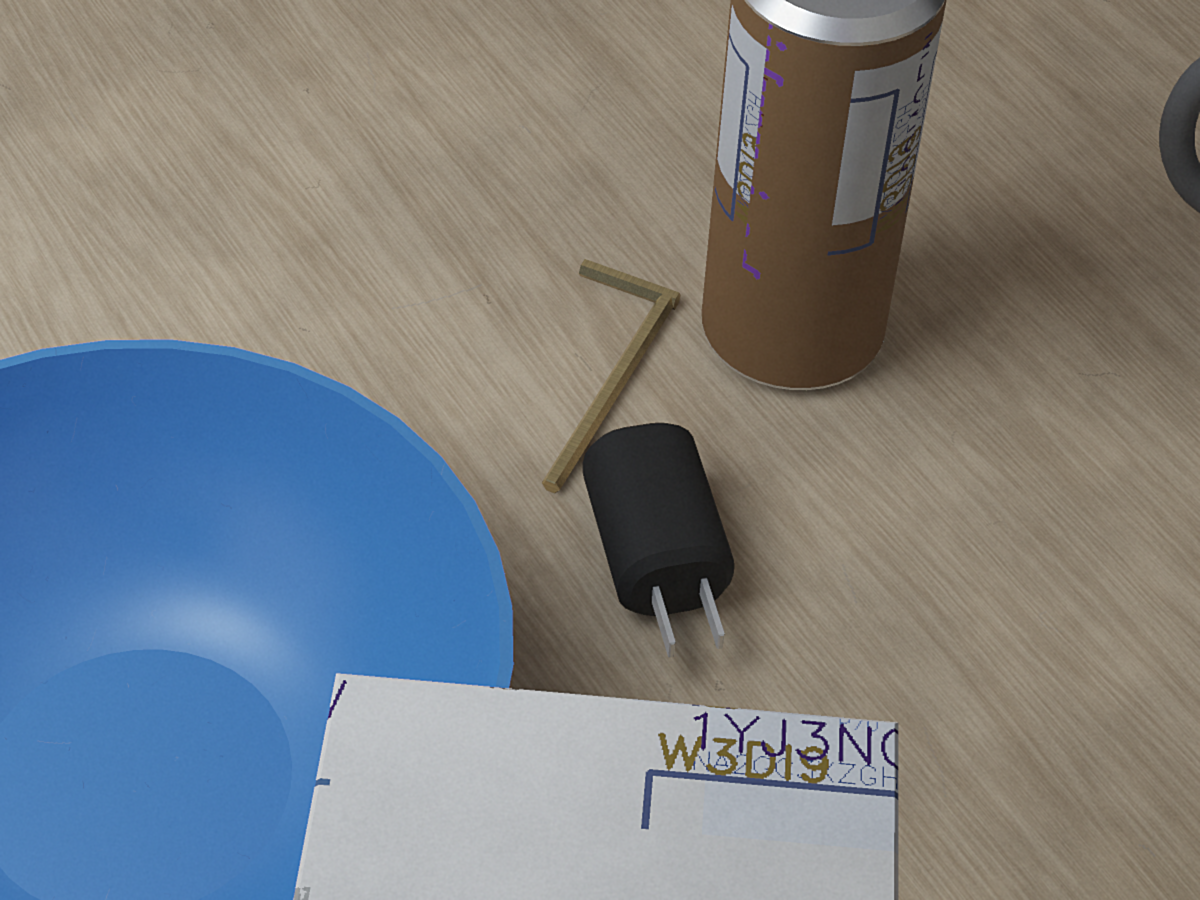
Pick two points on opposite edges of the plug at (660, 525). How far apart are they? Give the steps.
True size ≈ 5.0 cm
Opposite edges: (632, 426), (685, 610)
Size in pixels = √((685 - 632)² + (610 - 426)²) = 191 px
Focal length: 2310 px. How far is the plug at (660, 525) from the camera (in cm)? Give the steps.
Distance from the camera = focal length × true size / size in pixels = 2310 × 5.0 / 191 = 60.5 cm
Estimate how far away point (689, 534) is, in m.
0.587
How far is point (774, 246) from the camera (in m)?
0.609
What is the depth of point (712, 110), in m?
0.729
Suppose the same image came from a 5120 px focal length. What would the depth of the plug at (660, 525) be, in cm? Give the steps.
Distance from the camera = focal length × true size / size in pixels = 5120 × 5.0 / 191 = 134.0 cm
